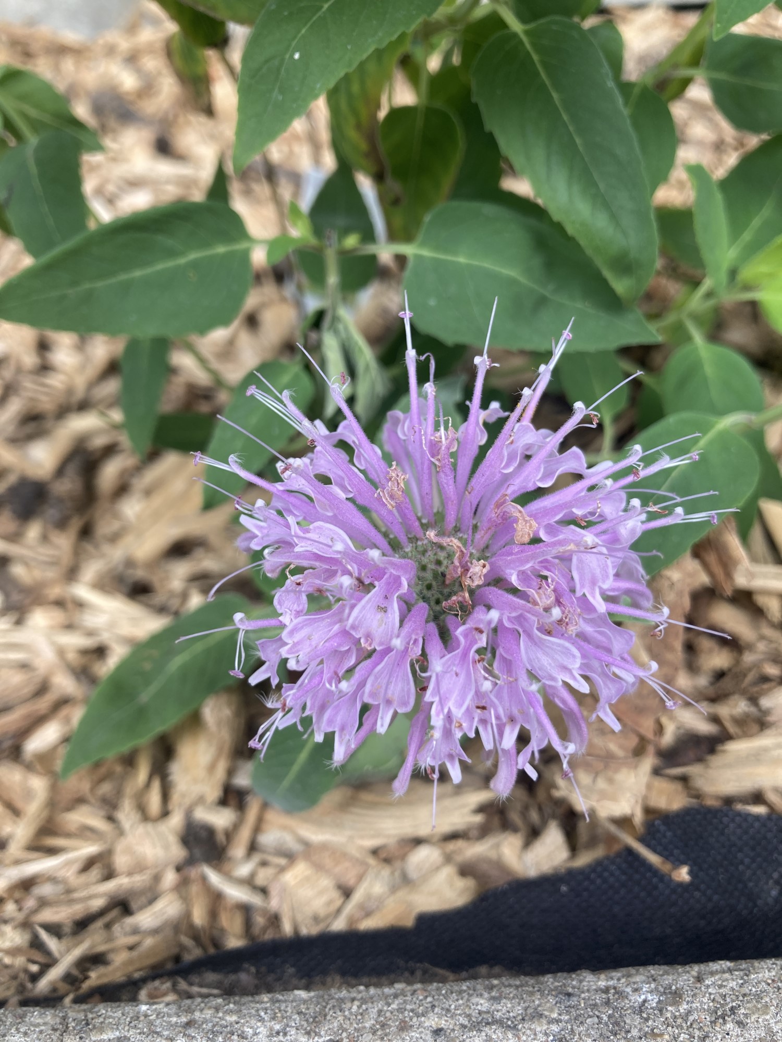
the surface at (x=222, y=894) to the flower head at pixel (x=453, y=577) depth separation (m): 0.043
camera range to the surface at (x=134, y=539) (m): 0.236
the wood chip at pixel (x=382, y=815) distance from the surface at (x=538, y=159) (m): 0.120
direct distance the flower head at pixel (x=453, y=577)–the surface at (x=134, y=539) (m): 0.118
